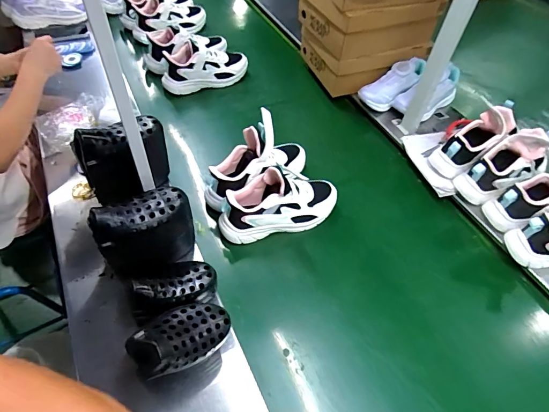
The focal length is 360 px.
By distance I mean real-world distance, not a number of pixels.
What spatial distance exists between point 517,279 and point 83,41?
1.30 meters

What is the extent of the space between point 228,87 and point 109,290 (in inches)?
26.54

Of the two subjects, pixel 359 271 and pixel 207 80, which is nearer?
pixel 359 271

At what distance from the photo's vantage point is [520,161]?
2.450 ft

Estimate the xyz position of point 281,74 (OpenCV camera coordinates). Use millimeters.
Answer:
(20, -398, 1093)

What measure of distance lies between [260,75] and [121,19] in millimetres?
536

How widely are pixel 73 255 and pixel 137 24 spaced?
0.79 meters

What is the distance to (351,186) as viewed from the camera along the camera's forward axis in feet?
2.76

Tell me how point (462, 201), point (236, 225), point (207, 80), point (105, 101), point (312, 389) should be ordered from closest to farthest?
point (312, 389), point (236, 225), point (462, 201), point (105, 101), point (207, 80)

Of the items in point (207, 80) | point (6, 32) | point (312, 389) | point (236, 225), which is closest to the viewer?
point (312, 389)

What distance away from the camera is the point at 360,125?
100.5 cm

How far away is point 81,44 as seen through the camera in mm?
1095

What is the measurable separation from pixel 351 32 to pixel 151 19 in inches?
25.97

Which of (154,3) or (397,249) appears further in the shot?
(154,3)

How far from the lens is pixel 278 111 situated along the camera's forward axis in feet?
3.22

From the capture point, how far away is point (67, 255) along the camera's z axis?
796 mm

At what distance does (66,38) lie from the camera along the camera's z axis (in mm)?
1126

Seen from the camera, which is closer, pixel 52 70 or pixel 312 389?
pixel 312 389

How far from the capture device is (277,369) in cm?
58.9

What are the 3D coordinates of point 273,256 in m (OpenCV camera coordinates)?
(-0.002, 0.101, 0.731)

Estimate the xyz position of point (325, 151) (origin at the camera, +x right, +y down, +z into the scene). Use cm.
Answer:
(12.4, -13.4, 88.8)

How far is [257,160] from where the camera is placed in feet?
2.41

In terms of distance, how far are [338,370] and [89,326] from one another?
0.42m
